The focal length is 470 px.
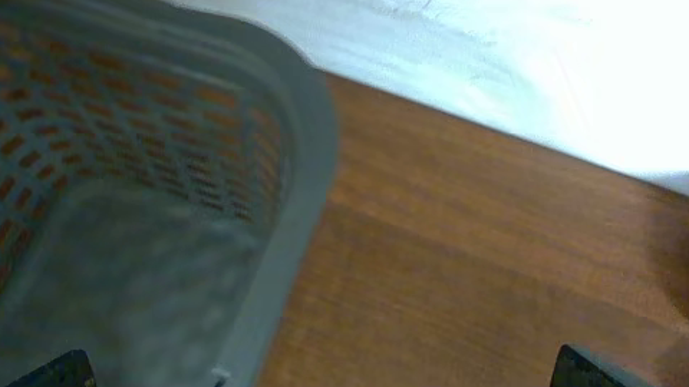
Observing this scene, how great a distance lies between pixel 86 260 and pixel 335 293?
0.794 feet

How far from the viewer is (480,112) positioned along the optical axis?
1.728 feet

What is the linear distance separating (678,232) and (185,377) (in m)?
0.524

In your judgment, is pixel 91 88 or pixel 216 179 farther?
pixel 216 179

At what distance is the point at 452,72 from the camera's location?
1.600ft

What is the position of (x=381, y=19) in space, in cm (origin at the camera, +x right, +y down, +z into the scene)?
(3.5, -17.0, 46.0)

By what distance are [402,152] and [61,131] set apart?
0.335 metres

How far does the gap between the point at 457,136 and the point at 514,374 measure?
0.842 ft

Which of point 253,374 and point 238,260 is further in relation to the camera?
point 238,260

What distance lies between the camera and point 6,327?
1.333ft

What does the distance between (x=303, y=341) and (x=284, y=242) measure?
0.280m

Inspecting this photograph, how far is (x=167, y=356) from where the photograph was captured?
0.408 m

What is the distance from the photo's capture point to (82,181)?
45.9 cm

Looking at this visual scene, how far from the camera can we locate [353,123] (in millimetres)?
533

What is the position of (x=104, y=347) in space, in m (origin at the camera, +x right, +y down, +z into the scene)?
(-0.218, 0.140, 0.407)

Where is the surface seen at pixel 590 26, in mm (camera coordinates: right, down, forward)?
(198, -135, 385)

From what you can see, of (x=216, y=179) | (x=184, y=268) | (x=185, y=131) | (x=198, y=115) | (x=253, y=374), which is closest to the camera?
(x=253, y=374)

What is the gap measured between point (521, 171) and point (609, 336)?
189 millimetres

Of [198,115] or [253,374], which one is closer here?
[253,374]

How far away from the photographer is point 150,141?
1.174ft

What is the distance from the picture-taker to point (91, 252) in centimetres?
43.7

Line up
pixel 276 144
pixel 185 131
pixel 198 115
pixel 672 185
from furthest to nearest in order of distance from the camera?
pixel 672 185 → pixel 185 131 → pixel 198 115 → pixel 276 144

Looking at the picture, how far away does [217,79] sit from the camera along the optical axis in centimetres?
25.1
